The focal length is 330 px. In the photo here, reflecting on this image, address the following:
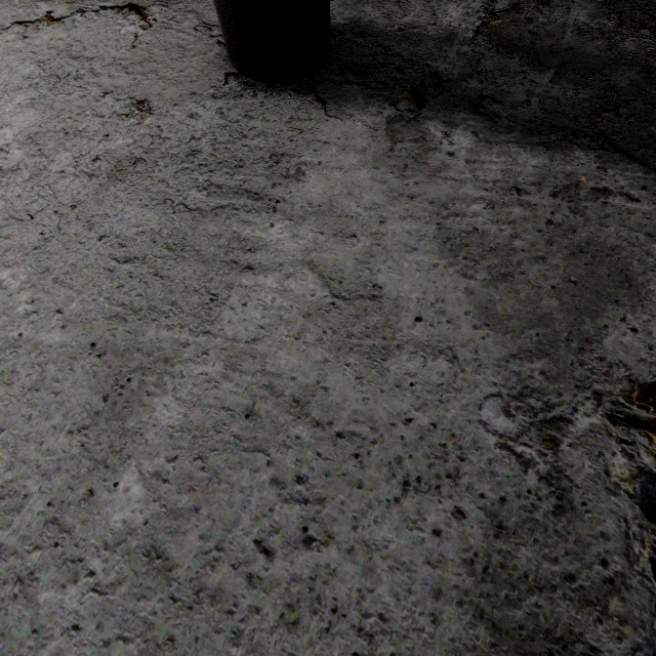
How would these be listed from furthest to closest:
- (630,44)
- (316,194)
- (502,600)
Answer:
(630,44)
(316,194)
(502,600)

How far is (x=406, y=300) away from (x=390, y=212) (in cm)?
44

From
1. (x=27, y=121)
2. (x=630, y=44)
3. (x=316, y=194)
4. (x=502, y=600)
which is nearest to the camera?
(x=502, y=600)

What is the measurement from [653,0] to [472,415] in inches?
114

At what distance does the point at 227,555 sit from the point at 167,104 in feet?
6.94

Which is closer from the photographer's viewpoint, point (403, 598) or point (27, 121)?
point (403, 598)

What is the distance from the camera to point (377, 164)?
1603 mm

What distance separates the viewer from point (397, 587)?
1.03 metres

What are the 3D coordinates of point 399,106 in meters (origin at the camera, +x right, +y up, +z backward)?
(0.38, 1.17, -1.74)

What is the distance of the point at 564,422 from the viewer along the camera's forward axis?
1.19m

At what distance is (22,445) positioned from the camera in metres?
1.17

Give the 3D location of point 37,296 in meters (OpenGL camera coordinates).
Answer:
(-1.22, 0.13, -1.37)

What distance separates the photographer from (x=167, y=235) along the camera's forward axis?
1471 millimetres

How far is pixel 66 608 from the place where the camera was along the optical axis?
1.01 meters

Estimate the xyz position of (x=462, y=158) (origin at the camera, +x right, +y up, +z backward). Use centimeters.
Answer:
(66, 83, -161)

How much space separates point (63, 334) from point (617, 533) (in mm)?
2123

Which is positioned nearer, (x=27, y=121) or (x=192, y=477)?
(x=192, y=477)

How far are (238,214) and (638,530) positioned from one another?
1904mm

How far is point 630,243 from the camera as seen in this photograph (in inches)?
56.8

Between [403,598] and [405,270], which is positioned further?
[405,270]

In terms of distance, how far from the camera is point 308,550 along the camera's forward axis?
41.8 inches

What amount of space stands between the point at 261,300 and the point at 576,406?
1265 mm

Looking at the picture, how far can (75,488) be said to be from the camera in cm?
113
